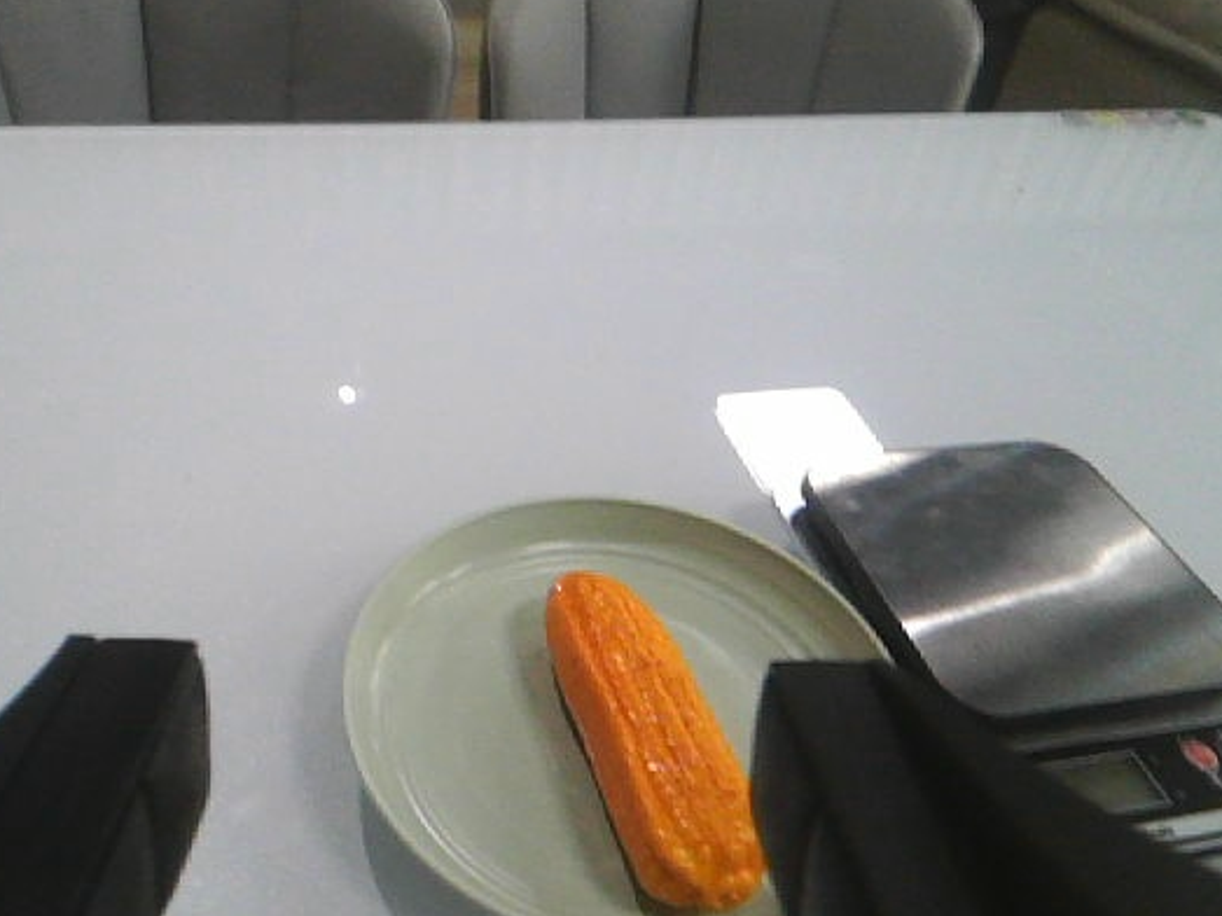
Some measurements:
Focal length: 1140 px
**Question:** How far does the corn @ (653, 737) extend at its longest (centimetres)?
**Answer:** Approximately 12.6 cm.

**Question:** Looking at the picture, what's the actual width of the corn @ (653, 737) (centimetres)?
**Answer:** Close to 4.4 cm.

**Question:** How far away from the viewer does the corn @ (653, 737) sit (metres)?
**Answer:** The camera is 0.364 m from the corn @ (653, 737).

